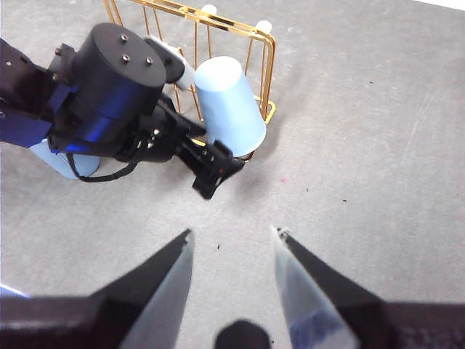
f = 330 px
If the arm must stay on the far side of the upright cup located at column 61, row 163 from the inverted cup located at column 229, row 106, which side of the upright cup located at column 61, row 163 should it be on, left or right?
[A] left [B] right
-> [A]
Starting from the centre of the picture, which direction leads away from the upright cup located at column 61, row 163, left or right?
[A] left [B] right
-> [B]
